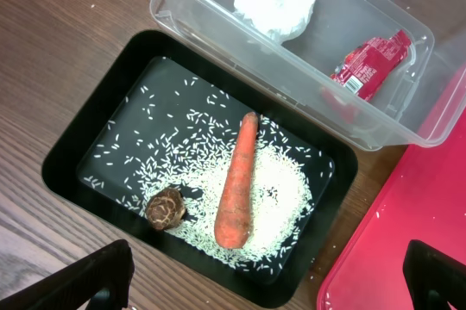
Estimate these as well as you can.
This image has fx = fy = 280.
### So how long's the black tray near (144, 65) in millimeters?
Estimated 269 millimetres.

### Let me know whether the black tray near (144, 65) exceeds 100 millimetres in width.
yes

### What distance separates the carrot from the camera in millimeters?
Around 276 millimetres.

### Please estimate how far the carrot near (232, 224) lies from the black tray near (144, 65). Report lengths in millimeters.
200 millimetres

